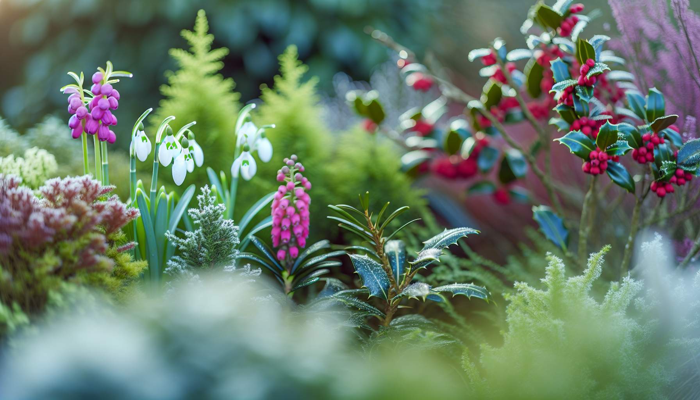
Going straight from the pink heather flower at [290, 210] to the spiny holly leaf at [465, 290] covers 0.148 m.
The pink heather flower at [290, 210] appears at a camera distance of 0.505 m.
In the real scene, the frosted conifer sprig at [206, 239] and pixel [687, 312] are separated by 0.353 m, point to point.
